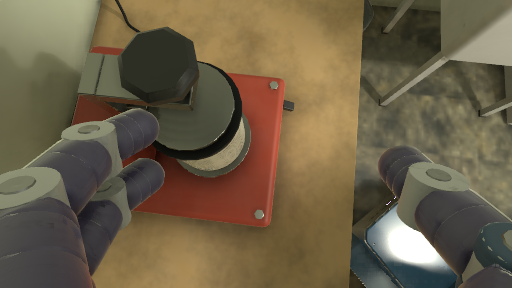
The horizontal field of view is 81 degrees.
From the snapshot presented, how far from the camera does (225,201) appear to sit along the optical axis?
483mm

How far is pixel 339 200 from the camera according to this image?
21.63 inches

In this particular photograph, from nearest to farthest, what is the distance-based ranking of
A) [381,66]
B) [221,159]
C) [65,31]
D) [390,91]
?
[221,159] < [65,31] < [390,91] < [381,66]

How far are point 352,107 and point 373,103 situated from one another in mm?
1037

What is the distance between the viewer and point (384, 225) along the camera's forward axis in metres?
1.15

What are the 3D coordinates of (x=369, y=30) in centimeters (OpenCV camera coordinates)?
(61.2, -61.2, 161.1)

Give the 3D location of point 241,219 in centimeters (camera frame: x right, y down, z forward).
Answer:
(-2.3, 12.1, 47.8)

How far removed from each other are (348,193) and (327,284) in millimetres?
163

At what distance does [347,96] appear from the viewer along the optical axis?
590 millimetres

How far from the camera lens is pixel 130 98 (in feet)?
0.85

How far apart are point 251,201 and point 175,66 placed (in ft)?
1.01

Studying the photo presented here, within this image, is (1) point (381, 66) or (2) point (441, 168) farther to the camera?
(1) point (381, 66)

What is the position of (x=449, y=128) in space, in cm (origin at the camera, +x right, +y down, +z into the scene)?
(96.9, -7.8, 149.6)

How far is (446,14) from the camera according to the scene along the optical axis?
1.00m

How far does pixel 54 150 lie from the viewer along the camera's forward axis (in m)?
0.09

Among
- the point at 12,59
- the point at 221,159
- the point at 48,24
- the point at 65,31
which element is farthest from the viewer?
the point at 65,31

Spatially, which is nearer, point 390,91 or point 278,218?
point 278,218

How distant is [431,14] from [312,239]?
163.9cm

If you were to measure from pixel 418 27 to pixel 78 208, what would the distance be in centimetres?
190.1

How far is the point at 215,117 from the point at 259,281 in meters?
0.34

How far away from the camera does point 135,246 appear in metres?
0.54

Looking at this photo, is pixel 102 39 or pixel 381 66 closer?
pixel 102 39

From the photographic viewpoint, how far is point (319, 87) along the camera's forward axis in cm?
59.4
